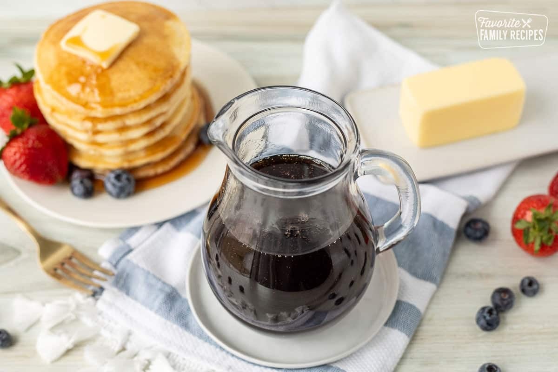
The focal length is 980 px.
the melted butter at [90, 51] rearward offset from the dark maple syrup in pitcher at [292, 273] = 15 cm
the surface at [8, 9] depth (from camera) = 84 cm
the glass pitcher rim camera range = 46 cm
